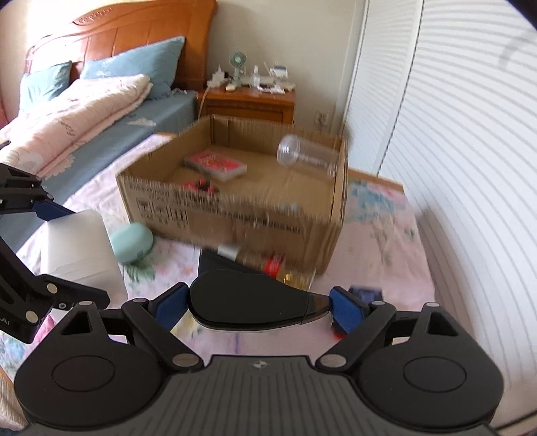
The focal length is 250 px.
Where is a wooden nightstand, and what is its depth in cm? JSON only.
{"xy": [248, 100], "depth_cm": 105.5}
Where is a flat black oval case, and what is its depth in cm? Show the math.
Position in the image: (252, 302)
Edge pixels: (188, 295), (327, 313)
Span in the image = √((327 - 188)² + (313 - 295)²) = 140 px
Physical span ≈ 7.5 cm
Depth = focal length · physical span / span in the image = 250 · 7.5 / 140 = 13.4 cm
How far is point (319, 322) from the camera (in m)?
0.23
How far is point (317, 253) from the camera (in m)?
0.24
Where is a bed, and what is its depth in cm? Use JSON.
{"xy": [84, 124], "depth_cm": 66.7}
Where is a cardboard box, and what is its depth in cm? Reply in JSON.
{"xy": [235, 214], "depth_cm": 23.5}
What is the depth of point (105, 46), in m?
1.02
